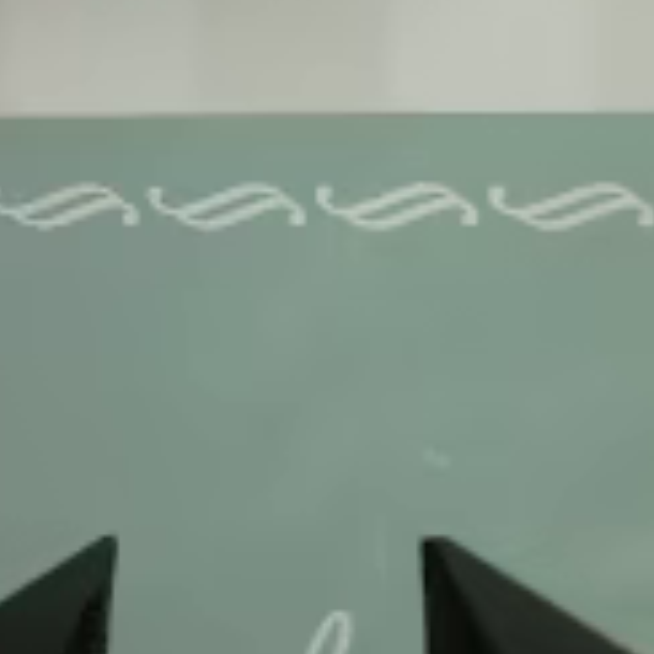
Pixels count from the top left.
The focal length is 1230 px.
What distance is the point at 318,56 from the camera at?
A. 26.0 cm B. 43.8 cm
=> A
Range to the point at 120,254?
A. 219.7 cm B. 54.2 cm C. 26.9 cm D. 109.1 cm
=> C
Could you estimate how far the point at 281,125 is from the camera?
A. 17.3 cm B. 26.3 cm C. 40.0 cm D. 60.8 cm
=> B
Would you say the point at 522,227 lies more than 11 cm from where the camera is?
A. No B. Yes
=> B
